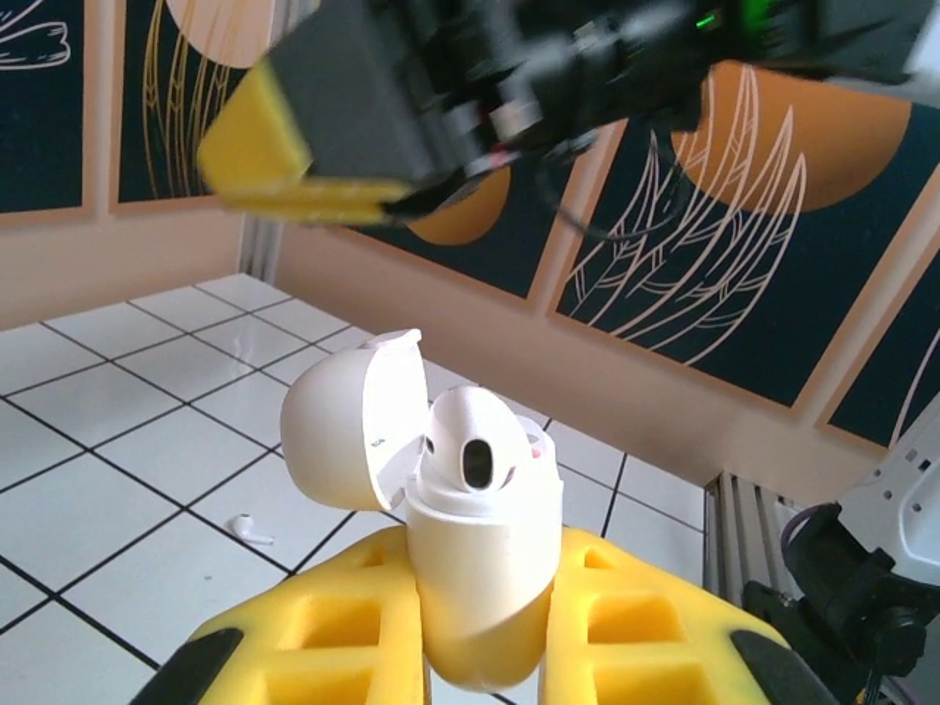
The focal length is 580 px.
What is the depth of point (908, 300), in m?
0.621
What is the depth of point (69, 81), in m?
0.543
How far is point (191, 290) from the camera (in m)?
0.756
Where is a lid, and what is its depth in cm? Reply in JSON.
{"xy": [354, 414], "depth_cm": 7.2}
